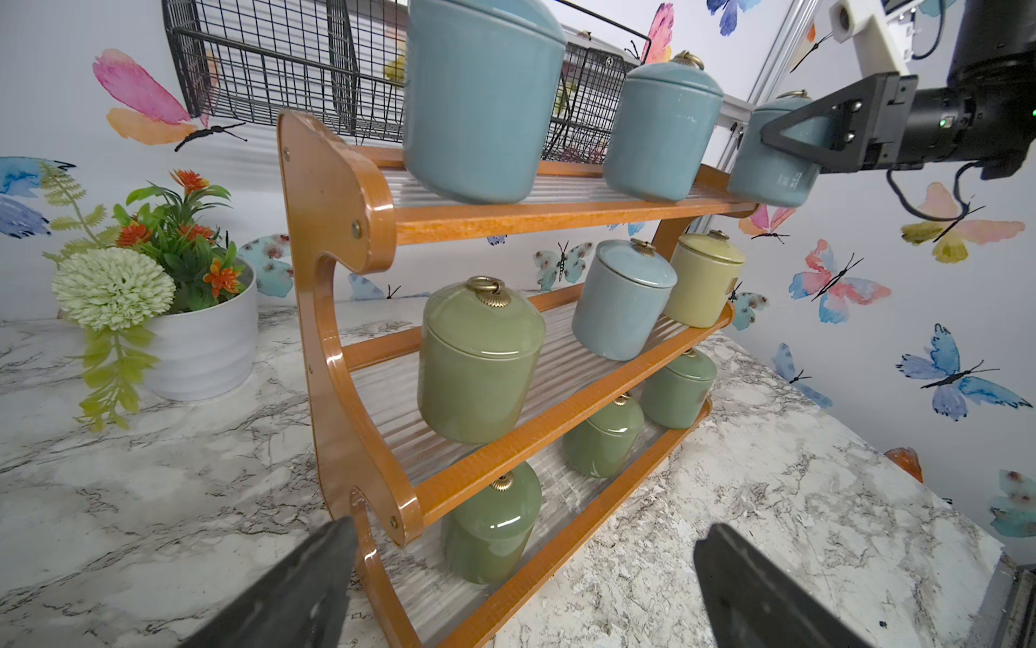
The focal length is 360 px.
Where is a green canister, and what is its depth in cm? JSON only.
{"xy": [487, 530], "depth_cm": 25.8}
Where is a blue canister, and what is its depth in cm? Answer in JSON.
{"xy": [483, 48], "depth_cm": 15.1}
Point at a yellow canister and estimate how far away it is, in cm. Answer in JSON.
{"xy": [707, 262], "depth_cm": 40.7}
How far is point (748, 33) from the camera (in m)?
0.703
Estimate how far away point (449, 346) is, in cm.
19.8
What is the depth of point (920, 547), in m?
0.473
